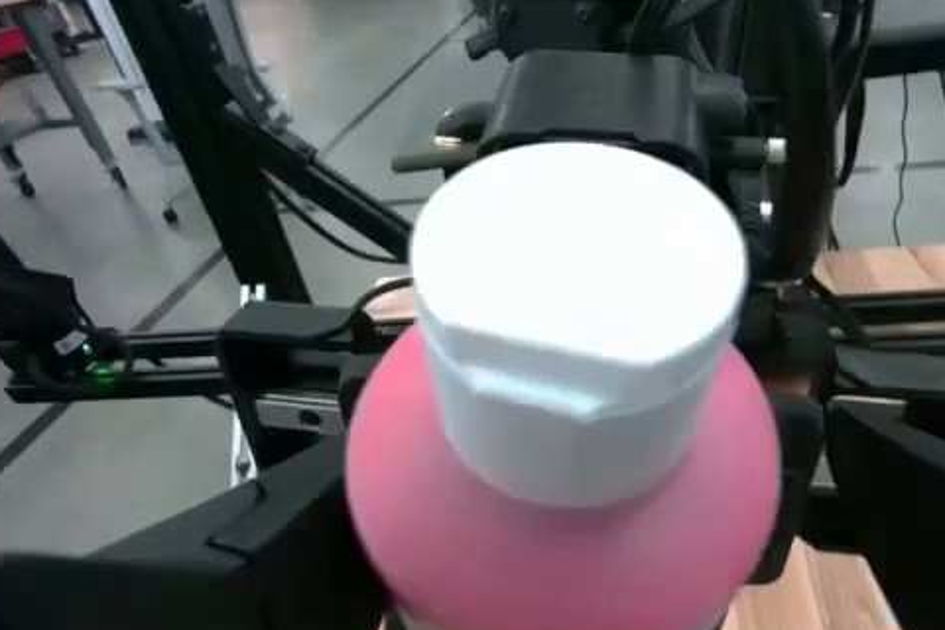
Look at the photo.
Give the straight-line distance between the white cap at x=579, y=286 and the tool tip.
Around 0.064 m to the white cap at x=579, y=286.
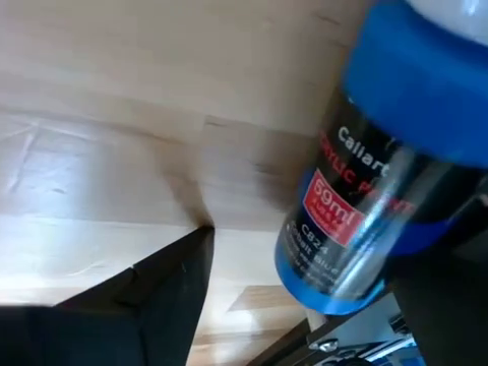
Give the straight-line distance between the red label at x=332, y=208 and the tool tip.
Around 0.038 m to the red label at x=332, y=208.
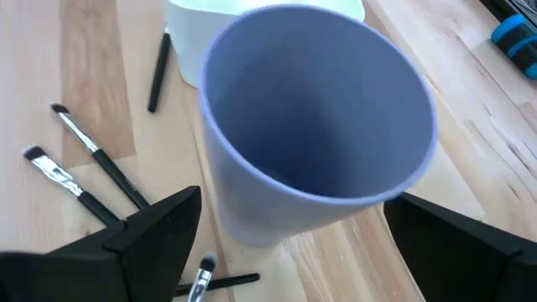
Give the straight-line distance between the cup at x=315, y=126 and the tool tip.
Around 0.044 m to the cup at x=315, y=126.
